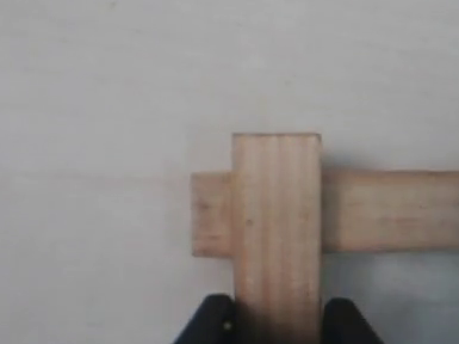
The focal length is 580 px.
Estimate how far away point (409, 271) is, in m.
0.15
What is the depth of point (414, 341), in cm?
14.9
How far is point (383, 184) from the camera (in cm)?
12.3
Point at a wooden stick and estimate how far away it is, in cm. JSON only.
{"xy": [278, 281], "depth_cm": 11.2}
